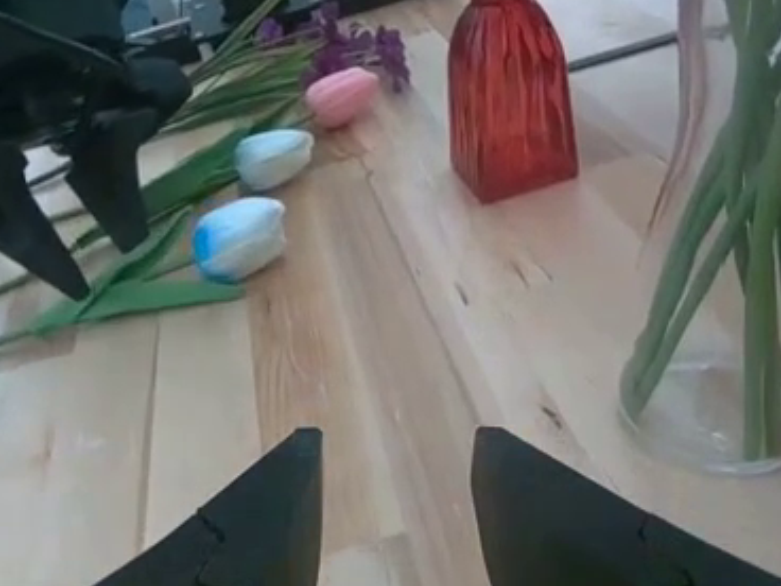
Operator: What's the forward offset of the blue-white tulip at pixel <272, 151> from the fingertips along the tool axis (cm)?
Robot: Around 30.6 cm forward.
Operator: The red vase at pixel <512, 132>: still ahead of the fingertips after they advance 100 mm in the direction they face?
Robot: yes
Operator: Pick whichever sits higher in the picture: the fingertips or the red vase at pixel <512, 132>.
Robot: In the picture, the red vase at pixel <512, 132> appears higher than the fingertips.
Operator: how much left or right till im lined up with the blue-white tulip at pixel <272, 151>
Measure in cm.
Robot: For the blue-white tulip at pixel <272, 151>: 4.5 cm left.
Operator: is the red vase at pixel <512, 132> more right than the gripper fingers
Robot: yes
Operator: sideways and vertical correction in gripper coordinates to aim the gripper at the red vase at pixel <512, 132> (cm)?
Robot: Aligning the claw with the red vase at pixel <512, 132> in the gripper frame takes 7.5 cm right and 3.0 cm up.
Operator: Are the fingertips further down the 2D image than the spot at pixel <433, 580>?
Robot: No.
